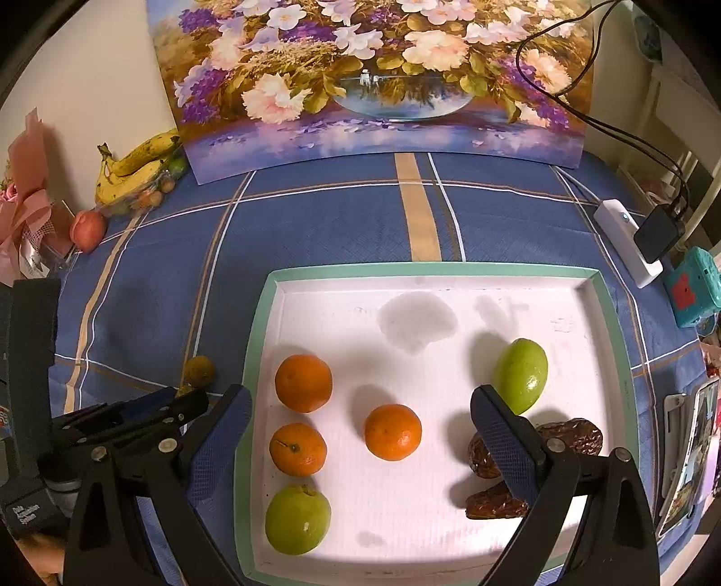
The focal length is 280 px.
Which is closer: the surface at 285,466, the surface at 460,89?
Answer: The surface at 285,466.
what depth is the surface at 390,83 at
Answer: 24.0 cm.
From where this photo was taken, how far away is the flower painting at pixel 370,77?
Answer: 23.4 cm.
